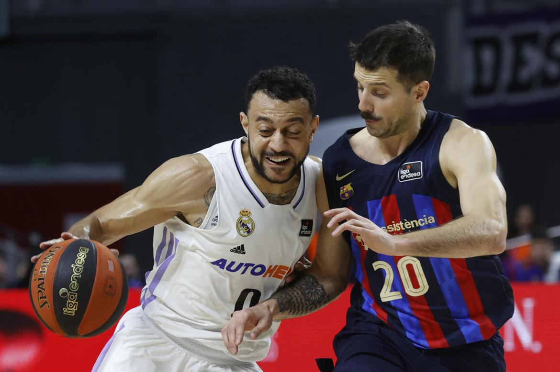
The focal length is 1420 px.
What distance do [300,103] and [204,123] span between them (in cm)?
1594

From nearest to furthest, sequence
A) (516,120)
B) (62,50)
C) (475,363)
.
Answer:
1. (475,363)
2. (516,120)
3. (62,50)

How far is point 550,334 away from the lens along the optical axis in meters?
9.93

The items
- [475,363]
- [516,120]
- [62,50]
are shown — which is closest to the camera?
[475,363]

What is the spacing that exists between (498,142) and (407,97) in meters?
16.9

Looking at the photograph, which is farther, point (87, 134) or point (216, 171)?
point (87, 134)

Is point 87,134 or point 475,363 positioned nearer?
point 475,363

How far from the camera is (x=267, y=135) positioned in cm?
699

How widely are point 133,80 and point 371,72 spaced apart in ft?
61.7

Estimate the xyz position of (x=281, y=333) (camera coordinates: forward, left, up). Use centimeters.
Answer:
(1037, -1, -109)

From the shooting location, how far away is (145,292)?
7656 millimetres

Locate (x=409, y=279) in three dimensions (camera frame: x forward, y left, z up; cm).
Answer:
(686, -63, -45)

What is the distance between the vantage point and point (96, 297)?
21.4 feet

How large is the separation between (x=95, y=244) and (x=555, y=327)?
4343 mm

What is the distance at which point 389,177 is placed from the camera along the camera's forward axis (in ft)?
22.7

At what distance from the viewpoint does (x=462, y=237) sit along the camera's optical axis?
231 inches

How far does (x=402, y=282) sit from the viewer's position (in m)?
6.88

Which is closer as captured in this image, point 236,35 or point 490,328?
point 490,328

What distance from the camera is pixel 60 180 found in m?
27.2

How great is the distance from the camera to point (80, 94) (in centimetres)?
2561

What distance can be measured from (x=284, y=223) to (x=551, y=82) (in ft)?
48.4

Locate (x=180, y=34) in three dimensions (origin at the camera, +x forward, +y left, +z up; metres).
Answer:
(23.06, 1.62, 2.47)

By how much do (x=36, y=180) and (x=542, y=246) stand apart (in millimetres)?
14752
